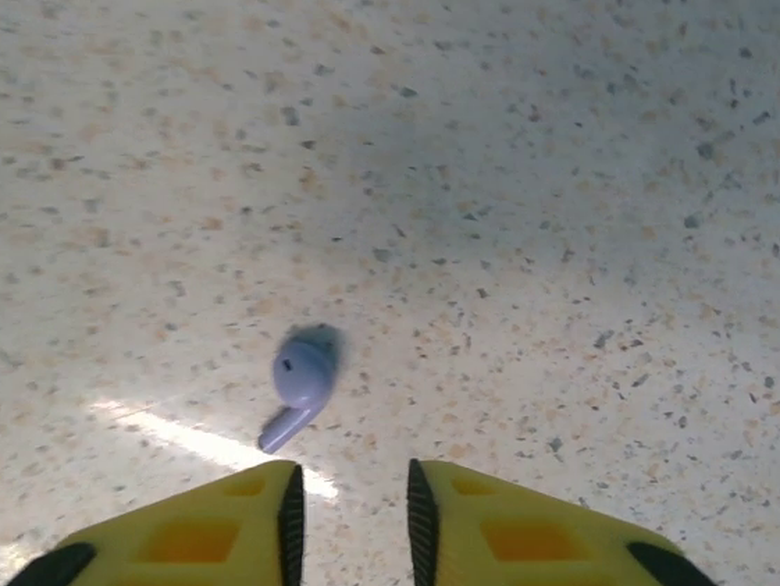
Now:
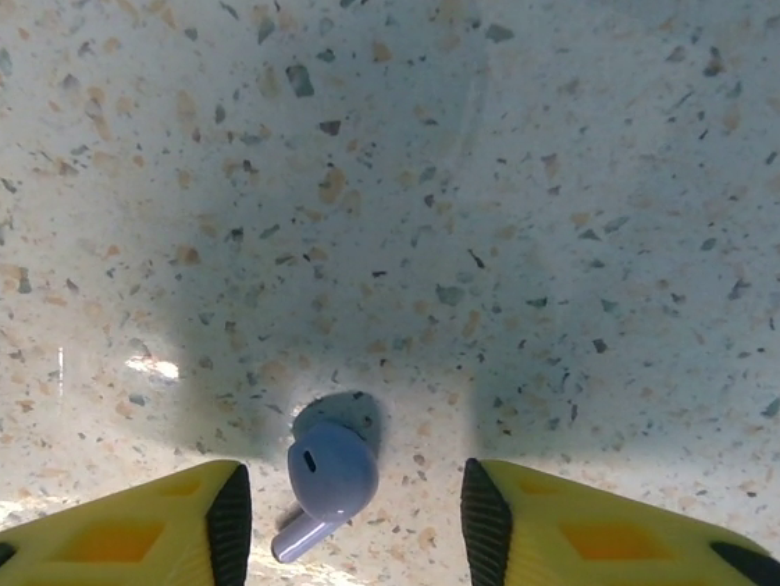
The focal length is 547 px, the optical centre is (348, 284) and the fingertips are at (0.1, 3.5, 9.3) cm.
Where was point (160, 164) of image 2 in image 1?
[201, 164]
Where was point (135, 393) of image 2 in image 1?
[170, 321]
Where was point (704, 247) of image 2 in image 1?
[541, 226]
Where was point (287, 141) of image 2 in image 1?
[281, 152]
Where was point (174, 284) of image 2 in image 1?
[203, 243]
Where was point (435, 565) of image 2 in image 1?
[376, 466]
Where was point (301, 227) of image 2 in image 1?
[287, 207]
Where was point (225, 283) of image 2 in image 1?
[237, 243]
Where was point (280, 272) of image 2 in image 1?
[273, 236]
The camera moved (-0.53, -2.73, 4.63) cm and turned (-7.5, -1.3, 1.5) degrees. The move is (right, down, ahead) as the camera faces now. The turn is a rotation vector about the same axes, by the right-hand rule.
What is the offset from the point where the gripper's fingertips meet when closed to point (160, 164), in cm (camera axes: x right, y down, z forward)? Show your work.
In image 1: (201, 164)
Lens distortion: small
Corrected for the turn = (201, 164) rotated by (7.5, 1.3, -1.5) degrees = (205, 91)
Shift in y = 91 − 164 = -73 px
Pixels from centre = 91 − 284 = -193 px
Depth = (focal length × move down − pixels from centre × move ahead) / shift = (547 × (-2.73) − (-193) × 4.63) / (-73) = (-1493.31 − (-893.59)) / (-73) = -599.72 / (-73) = 8.2 cm
Right of the camera = (x − centre x) × depth / focal length = (160 − 348) × 8.2 / 547 = -2.8 cm
Down from the camera = (y − centre y) × depth / focal length = (164 − 284) × 8.2 / 547 = -1.8 cm
Offset = (right, down, depth) − fingertips = (-2.8, -1.8, 8.2) − (0.1, 3.5, 9.3) = (-2.9, -5.3, -1.1) cm
Would closing now pinch that exact spot? no
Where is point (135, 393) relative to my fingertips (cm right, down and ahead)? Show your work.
In image 1: (170, 321)
Lens distortion: small
Corrected for the turn = (170, 321) rotated by (7.5, 1.3, -1.5) degrees = (184, 254)
Shift in y = 254 − 393 = -139 px
Pixels from centre = 254 − 284 = -30 px
Depth = (focal length × move down − pixels from centre × move ahead) / shift = (547 × (-2.73) − (-30) × 4.63) / (-139) = (-1493.31 − (-138.9)) / (-139) = -1354.41 / (-139) = 9.7 cm
Right of the camera = (x − centre x) × depth / focal length = (135 − 348) × 9.7 / 547 = -3.8 cm
Down from the camera = (y − centre y) × depth / focal length = (393 − 284) × 9.7 / 547 = 1.9 cm
Offset = (right, down, depth) − fingertips = (-3.8, 1.9, 9.7) − (0.1, 3.5, 9.3) = (-3.9, -1.6, 0.4) cm
Would closing now pinch that exact spot? maybe
